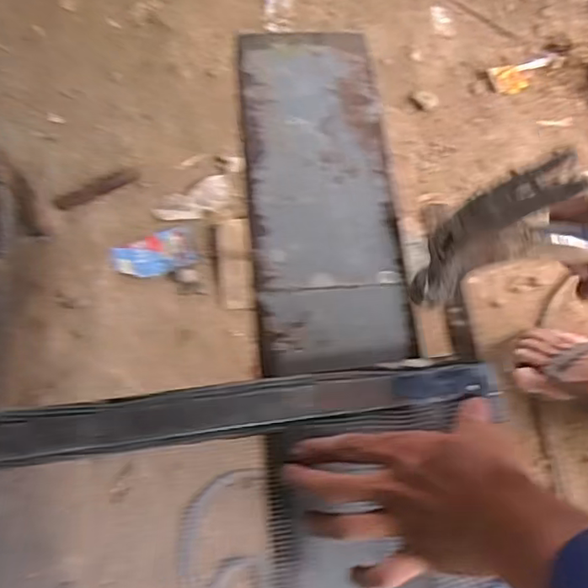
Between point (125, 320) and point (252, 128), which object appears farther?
point (125, 320)

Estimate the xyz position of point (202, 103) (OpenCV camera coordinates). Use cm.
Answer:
(-17.0, -35.6, 108.8)

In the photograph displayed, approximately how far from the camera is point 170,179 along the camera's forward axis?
1.04 metres

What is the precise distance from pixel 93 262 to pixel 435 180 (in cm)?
60.0

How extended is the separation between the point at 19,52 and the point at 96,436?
0.99 metres

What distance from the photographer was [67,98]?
112.0 centimetres

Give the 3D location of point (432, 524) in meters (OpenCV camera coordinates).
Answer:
(0.093, 0.154, 0.394)

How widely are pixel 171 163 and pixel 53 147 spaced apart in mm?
222

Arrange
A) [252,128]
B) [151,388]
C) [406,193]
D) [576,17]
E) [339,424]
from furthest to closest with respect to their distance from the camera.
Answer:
[576,17]
[406,193]
[151,388]
[252,128]
[339,424]

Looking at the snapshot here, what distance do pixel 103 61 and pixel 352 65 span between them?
0.70 metres

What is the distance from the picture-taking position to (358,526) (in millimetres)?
422

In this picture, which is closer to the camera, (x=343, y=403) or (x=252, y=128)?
(x=343, y=403)

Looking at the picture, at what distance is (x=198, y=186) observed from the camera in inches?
40.34

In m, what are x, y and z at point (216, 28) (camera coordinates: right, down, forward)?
(-0.150, -0.517, 1.131)

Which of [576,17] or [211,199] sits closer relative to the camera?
[211,199]

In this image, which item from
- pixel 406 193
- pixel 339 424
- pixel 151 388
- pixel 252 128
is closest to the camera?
pixel 339 424

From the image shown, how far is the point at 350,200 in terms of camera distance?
0.57m

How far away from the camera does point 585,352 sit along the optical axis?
0.84 m

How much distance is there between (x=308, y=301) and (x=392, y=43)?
777 millimetres

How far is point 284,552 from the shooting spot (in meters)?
0.47

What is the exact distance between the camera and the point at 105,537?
84.4 cm

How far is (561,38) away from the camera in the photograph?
110.7 centimetres

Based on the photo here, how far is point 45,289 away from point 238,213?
33.8 cm
